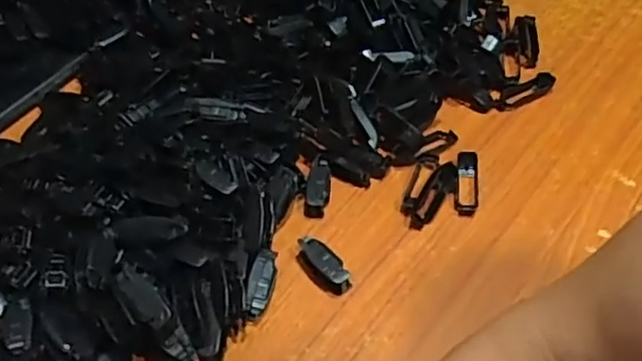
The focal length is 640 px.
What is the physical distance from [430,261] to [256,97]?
21.6 cm

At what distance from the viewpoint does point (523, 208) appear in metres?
0.47

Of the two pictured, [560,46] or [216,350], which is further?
[560,46]

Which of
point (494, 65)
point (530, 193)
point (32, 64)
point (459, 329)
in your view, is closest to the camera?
point (459, 329)

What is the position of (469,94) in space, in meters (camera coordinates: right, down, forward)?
(0.130, -0.075, 0.549)

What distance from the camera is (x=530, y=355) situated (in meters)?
0.28

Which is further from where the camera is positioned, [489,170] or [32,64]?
[32,64]

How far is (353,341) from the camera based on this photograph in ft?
1.38

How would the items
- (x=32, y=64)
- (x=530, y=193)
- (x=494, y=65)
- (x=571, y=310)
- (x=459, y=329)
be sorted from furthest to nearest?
(x=32, y=64) → (x=494, y=65) → (x=530, y=193) → (x=459, y=329) → (x=571, y=310)

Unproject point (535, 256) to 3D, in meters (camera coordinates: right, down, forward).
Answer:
(0.151, 0.053, 0.444)

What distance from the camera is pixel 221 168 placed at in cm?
47.1

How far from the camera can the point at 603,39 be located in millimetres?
587

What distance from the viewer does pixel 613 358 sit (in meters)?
0.25

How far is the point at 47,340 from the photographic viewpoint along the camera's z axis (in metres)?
0.41

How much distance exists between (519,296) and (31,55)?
50.8cm

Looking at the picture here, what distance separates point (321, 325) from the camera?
16.92 inches

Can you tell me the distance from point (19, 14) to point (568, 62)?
54.6 centimetres

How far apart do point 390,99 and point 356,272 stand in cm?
15.8

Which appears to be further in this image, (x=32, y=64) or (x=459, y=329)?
(x=32, y=64)

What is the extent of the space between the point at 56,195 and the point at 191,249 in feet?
0.32

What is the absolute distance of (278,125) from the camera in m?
0.50

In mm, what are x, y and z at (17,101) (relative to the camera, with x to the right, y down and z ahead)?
(-285, -75, 609)

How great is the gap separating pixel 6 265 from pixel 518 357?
34.6cm
